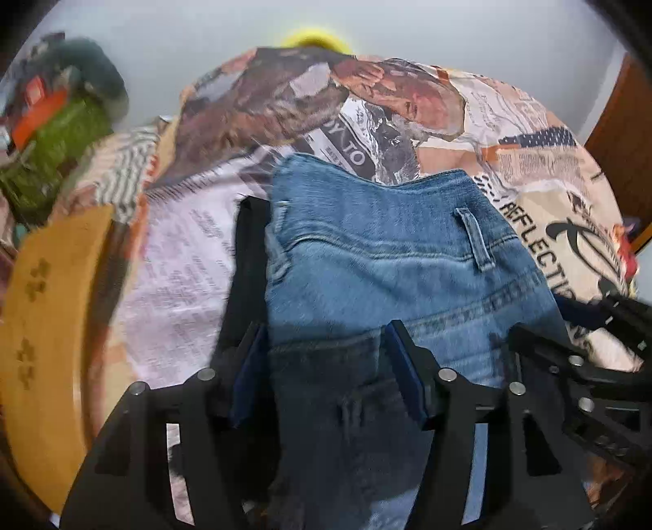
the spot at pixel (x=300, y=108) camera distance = 23.2 centimetres.
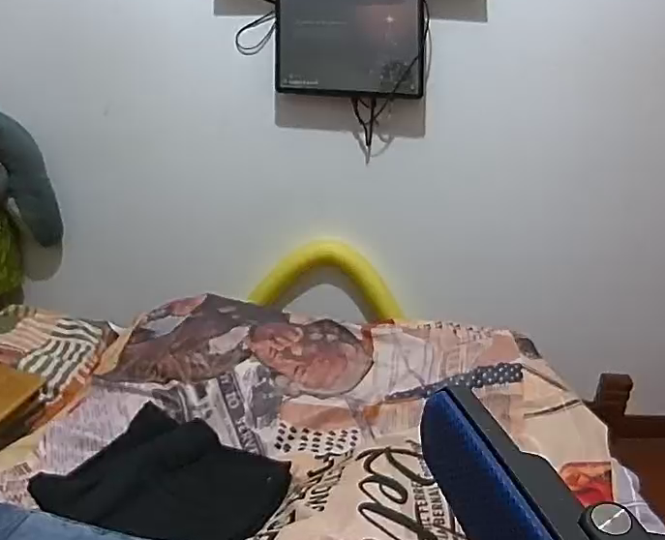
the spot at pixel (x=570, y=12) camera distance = 148.4 centimetres.
